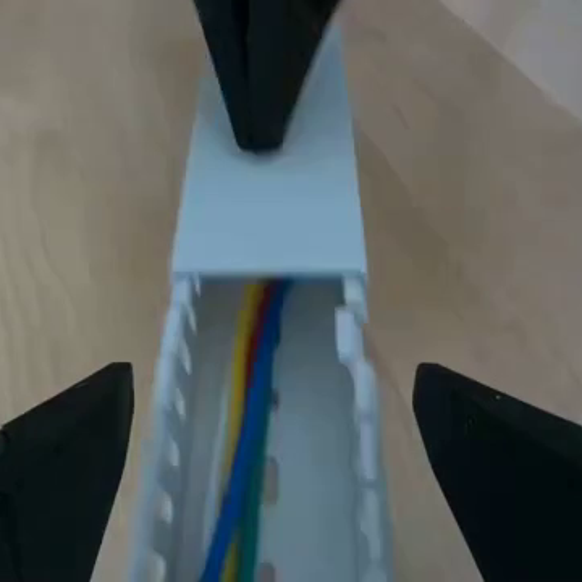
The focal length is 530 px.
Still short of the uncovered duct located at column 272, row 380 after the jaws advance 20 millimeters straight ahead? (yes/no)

yes

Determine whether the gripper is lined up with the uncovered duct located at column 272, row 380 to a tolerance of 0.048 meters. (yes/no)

yes

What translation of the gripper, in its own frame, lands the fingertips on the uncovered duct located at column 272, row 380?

1 millimeter to the right, 27 millimeters down and 51 millimeters forward

